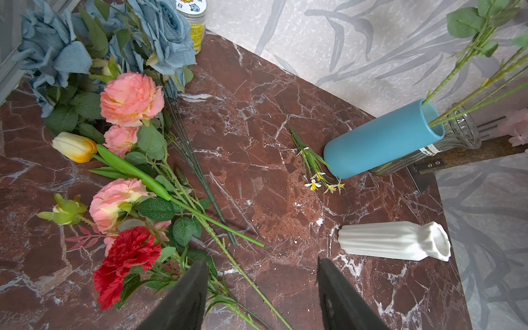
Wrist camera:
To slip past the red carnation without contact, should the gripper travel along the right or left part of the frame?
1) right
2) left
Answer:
1
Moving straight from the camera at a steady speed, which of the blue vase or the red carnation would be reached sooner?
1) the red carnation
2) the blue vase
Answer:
1
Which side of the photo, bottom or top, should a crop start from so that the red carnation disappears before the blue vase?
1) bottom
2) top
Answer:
1
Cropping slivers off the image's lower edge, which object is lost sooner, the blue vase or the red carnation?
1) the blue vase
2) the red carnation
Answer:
2
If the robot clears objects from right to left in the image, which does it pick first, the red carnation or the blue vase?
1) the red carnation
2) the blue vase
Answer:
2
